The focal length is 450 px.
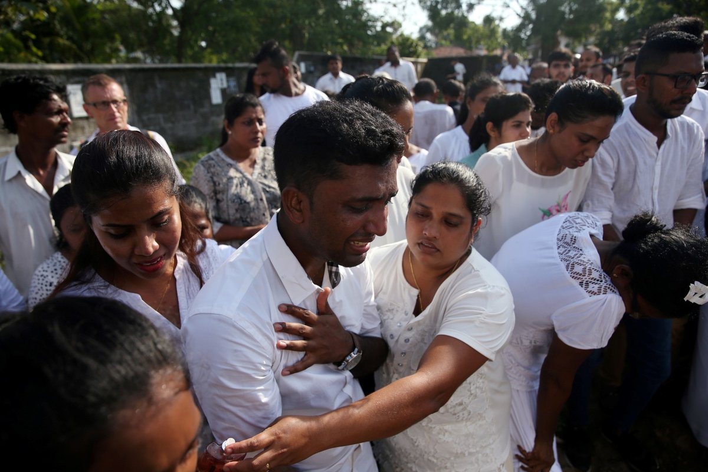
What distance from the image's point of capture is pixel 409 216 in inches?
76.5

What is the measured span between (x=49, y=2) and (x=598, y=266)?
40.3ft

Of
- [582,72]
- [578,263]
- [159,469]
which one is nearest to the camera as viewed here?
[159,469]

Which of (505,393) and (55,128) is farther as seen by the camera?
(55,128)

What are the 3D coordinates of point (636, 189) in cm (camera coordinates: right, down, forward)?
(178, -30, 286)

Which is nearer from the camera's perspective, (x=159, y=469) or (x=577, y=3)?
(x=159, y=469)

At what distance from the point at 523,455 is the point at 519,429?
0.11 metres

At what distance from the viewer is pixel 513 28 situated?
26.3m

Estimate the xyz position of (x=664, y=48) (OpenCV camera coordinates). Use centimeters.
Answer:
(190, -115, 277)

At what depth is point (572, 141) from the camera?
248cm

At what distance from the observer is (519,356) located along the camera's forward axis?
85.2 inches

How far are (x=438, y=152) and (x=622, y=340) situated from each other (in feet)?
6.58

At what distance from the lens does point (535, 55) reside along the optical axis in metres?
28.9

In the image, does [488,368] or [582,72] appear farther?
[582,72]

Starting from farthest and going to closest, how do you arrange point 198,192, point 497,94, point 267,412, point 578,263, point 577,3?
point 577,3, point 497,94, point 198,192, point 578,263, point 267,412

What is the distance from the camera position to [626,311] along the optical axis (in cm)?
203

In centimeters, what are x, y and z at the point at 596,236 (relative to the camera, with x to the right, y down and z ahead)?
(118, 0, 221)

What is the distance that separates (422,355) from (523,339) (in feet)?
2.28

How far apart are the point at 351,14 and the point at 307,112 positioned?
15.4 meters

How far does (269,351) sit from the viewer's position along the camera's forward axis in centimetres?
128

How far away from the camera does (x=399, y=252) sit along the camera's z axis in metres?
2.02

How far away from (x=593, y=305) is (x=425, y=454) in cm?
91

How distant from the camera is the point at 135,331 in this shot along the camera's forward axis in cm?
86
